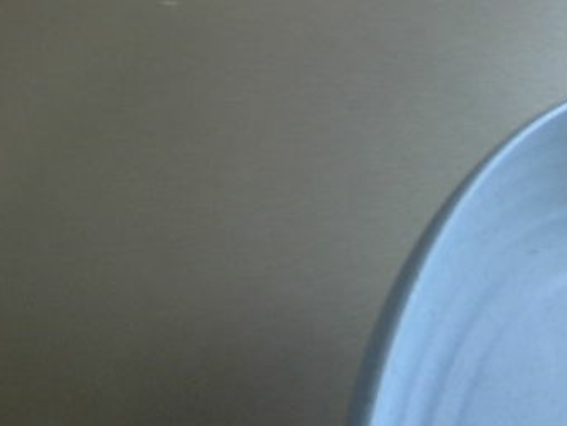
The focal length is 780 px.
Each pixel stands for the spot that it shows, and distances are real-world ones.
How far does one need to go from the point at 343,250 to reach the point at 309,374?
0.041m

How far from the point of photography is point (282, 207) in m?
0.251

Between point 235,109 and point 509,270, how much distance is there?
0.324ft

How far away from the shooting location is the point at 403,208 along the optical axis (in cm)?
27.2

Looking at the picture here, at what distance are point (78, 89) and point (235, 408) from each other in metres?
0.105

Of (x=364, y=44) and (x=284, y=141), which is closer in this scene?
(x=284, y=141)

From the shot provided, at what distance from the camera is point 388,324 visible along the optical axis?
0.480 feet

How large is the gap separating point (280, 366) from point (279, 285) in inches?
0.96

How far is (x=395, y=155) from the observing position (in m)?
0.272

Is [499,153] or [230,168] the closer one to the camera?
[499,153]

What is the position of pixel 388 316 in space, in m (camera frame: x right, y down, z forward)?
(0.020, 0.019, 0.148)

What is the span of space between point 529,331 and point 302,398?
3.02 inches

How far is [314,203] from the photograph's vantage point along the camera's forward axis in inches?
10.08

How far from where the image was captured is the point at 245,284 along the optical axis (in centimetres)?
24.3

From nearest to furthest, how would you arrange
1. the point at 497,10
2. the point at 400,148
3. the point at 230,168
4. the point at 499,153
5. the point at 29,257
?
1. the point at 499,153
2. the point at 29,257
3. the point at 230,168
4. the point at 400,148
5. the point at 497,10

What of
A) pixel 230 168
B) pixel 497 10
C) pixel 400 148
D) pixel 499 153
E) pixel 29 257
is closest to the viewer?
pixel 499 153

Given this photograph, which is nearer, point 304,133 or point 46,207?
point 46,207

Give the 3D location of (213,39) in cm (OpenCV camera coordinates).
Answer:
(-2.2, -5.6, 24.8)

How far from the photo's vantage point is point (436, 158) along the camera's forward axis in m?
0.280

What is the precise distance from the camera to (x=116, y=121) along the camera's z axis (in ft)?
0.756

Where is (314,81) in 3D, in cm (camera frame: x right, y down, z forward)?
(1.0, -4.4, 26.1)

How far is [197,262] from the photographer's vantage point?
0.237 m

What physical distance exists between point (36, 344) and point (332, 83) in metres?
0.126
